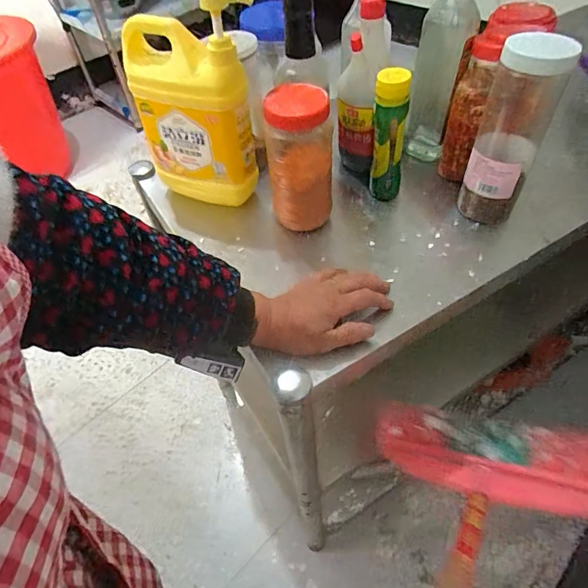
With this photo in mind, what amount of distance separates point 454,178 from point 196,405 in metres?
0.969

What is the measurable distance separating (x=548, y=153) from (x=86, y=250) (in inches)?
26.12

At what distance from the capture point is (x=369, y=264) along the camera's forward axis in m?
0.533

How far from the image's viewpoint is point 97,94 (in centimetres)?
236.1

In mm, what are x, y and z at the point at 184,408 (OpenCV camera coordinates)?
(-323, 337, 1267)

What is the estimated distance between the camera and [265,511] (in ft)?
3.562

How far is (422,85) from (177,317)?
55.3 centimetres

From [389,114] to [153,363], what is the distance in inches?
42.03

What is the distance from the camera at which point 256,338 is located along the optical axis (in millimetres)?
434

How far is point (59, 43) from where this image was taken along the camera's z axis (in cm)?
222.1

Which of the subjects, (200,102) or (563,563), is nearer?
(200,102)

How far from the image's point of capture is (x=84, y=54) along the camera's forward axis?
7.333 ft

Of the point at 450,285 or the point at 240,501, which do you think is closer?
the point at 450,285

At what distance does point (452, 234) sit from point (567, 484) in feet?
1.034

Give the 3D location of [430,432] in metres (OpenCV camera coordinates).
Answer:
(0.188, 0.190, 0.591)

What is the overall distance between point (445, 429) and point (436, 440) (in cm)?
2.5

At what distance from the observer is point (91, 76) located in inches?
90.93

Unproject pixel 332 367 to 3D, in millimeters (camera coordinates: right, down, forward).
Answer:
(39, 74, 437)

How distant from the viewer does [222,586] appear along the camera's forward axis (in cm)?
98.9

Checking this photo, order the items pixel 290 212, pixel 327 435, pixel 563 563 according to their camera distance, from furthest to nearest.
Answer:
pixel 563 563
pixel 327 435
pixel 290 212

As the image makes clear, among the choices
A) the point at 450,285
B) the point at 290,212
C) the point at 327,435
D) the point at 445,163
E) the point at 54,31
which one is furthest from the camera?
the point at 54,31

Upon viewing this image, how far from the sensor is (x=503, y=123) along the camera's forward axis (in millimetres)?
526
